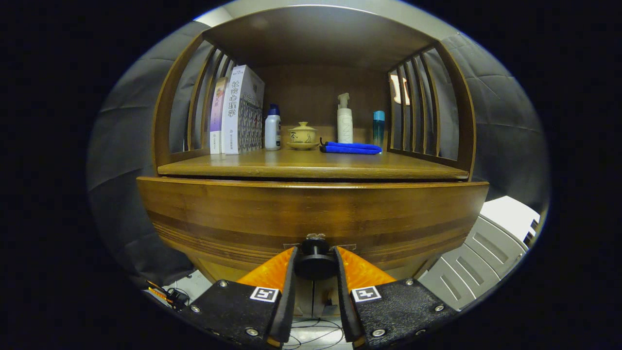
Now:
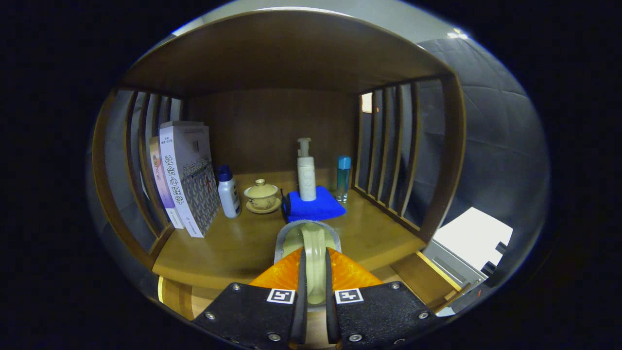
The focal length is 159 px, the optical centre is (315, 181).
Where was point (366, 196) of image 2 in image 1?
[402, 152]
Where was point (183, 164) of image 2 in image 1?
[245, 91]
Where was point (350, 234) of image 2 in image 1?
[385, 159]
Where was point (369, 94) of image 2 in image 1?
[395, 70]
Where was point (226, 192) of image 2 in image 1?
[272, 123]
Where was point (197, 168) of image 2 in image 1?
[252, 103]
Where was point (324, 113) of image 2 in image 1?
[360, 84]
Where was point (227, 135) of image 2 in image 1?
[279, 94]
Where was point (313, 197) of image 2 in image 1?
[349, 142]
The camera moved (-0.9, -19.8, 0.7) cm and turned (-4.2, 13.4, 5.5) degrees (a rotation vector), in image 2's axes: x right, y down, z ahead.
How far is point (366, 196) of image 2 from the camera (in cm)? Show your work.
Match in image 1: (402, 152)
Lens distortion: too large to triangulate
Depth by eye ~ 44.1 cm
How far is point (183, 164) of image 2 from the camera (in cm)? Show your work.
Match in image 1: (245, 91)
Lens distortion: too large to triangulate
Depth by eye ~ 20.6 cm
